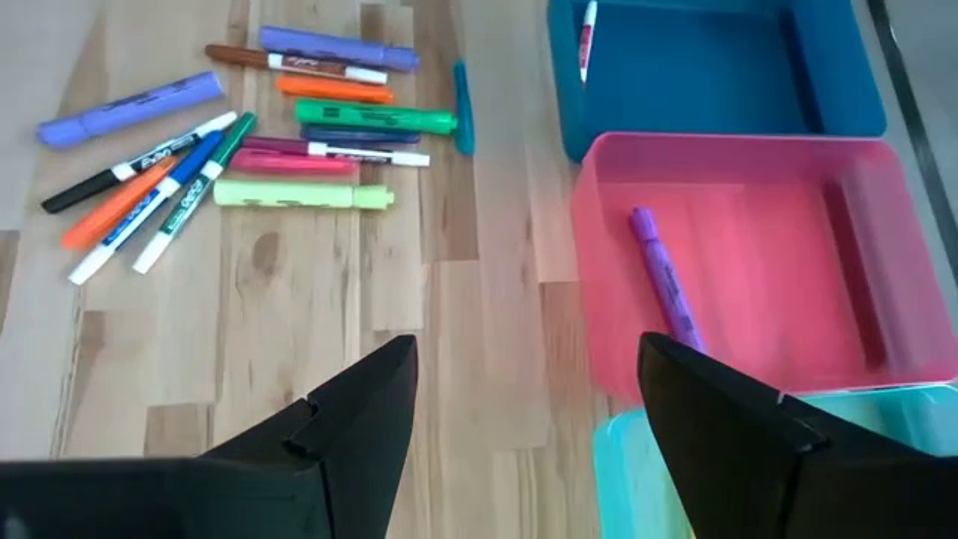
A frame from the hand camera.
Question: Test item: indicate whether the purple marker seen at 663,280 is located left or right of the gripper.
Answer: Right.

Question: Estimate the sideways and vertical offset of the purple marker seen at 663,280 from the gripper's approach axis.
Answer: 0.123 m to the right; 0.083 m down.

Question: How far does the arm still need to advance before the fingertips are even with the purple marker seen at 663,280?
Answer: 0.249 m.

